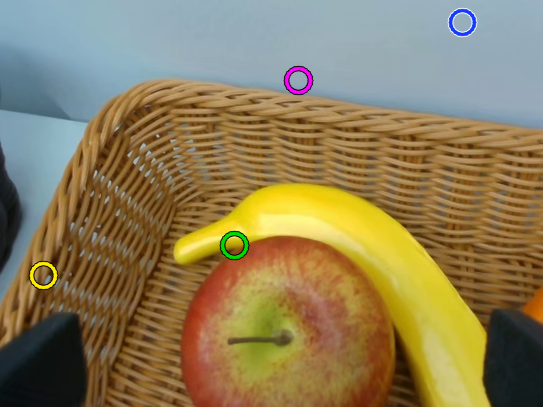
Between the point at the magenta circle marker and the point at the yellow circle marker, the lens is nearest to the point at the yellow circle marker.
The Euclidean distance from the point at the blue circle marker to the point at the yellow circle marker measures twenty centimetres.
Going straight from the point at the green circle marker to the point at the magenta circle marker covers nine centimetres.
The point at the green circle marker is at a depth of twenty-five centimetres.
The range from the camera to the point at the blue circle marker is twenty-one centimetres.
